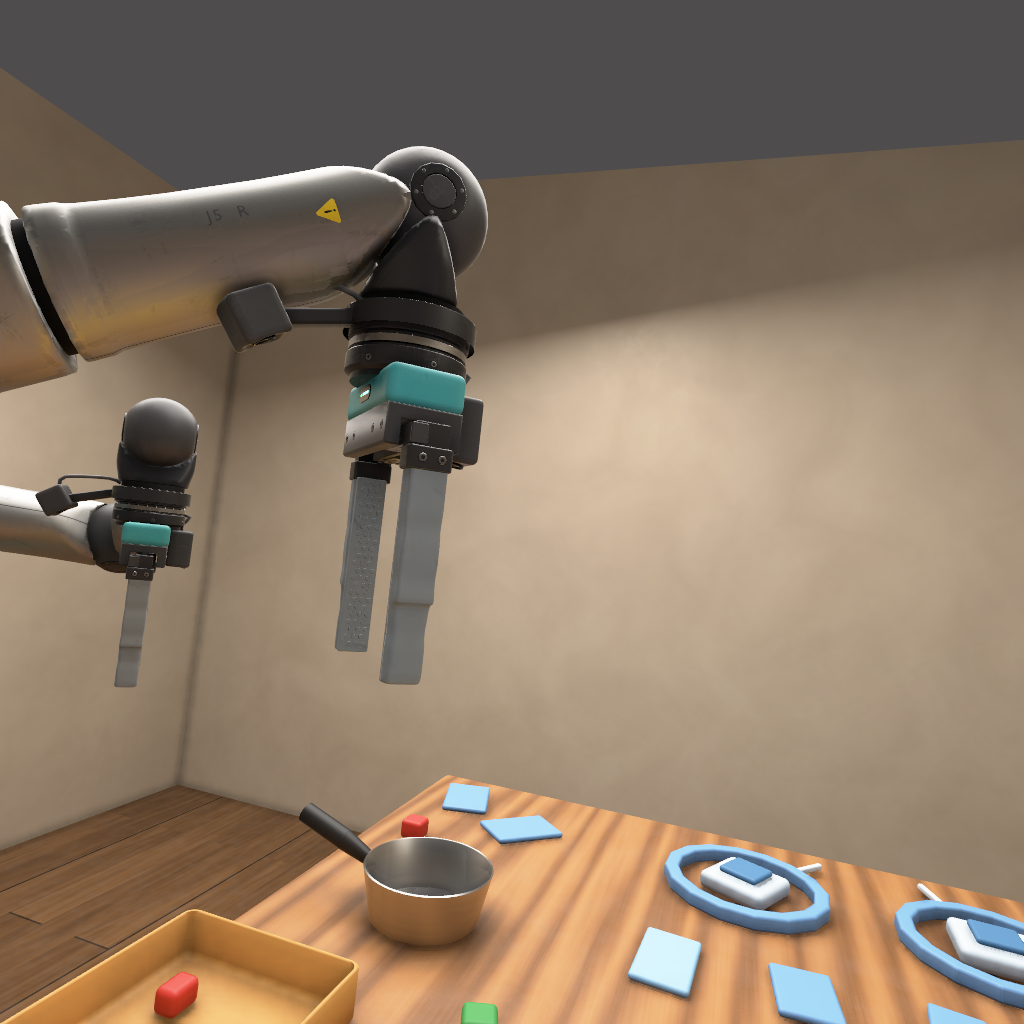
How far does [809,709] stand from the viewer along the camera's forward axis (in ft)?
7.32

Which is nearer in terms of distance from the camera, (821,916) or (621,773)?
(821,916)

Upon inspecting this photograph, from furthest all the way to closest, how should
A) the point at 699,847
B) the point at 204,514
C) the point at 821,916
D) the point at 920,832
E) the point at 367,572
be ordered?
the point at 204,514, the point at 920,832, the point at 699,847, the point at 821,916, the point at 367,572

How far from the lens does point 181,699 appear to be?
2.94 metres

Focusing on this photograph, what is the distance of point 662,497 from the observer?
7.986 ft

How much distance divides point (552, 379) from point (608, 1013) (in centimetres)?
219.4

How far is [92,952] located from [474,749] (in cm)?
125.0

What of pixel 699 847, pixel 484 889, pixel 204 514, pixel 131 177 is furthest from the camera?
pixel 204 514

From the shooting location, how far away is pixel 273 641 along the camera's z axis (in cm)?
287.6

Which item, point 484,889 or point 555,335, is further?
point 555,335

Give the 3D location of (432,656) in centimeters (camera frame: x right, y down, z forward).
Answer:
(-30.4, 55.3, 265.0)

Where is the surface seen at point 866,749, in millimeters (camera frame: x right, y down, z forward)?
(1110, 744, 2171)

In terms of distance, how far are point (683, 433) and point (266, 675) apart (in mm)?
1929

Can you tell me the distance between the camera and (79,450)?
2.40m

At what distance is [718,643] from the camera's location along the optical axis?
7.658 ft

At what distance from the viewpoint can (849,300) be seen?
2301 mm

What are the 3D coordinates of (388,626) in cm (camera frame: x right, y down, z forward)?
(-5.6, 5.2, 31.6)

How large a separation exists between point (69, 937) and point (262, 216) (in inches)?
88.25

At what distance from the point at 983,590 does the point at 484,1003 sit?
2123 mm

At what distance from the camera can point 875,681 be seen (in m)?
2.18

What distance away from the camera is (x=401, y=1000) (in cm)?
60.6

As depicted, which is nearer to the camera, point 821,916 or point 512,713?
point 821,916

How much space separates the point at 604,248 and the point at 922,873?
2.31 meters
